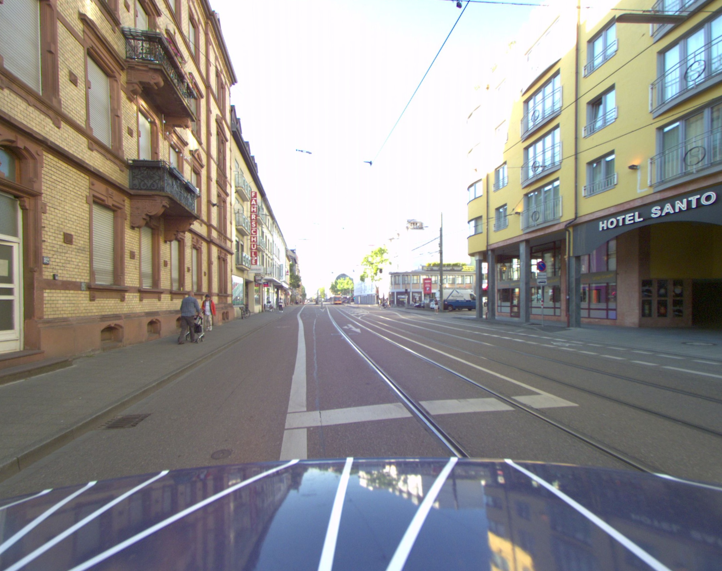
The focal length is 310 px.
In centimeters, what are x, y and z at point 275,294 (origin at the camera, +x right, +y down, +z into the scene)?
(-1336, 150, 4714)

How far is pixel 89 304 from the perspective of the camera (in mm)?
7290

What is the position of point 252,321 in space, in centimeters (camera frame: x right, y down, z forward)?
(-773, 260, 2134)

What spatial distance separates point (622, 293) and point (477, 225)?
33.8 feet

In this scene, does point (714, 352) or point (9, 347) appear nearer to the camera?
point (9, 347)

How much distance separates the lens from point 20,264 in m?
5.71

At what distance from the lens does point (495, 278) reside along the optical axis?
22254 millimetres

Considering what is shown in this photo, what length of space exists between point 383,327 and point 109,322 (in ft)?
41.7

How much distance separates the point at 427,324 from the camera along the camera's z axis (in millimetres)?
19815

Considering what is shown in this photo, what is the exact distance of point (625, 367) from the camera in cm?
758

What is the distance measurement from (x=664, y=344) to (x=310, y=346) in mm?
12055

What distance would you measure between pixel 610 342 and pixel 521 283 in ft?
25.8

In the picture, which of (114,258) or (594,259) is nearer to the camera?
(114,258)

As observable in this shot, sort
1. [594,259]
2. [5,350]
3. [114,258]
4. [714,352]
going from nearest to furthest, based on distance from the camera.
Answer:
[5,350]
[114,258]
[714,352]
[594,259]

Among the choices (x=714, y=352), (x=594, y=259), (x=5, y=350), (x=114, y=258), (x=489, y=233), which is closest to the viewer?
(x=5, y=350)

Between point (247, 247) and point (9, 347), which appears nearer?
point (9, 347)

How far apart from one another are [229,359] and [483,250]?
19589mm

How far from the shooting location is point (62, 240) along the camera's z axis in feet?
21.6

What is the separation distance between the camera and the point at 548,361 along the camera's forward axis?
8135 millimetres

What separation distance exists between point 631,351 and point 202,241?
1793cm

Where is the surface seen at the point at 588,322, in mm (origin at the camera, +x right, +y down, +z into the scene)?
(12675, 2104, 17628)

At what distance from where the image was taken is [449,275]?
194 feet

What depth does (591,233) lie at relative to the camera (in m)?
14.5
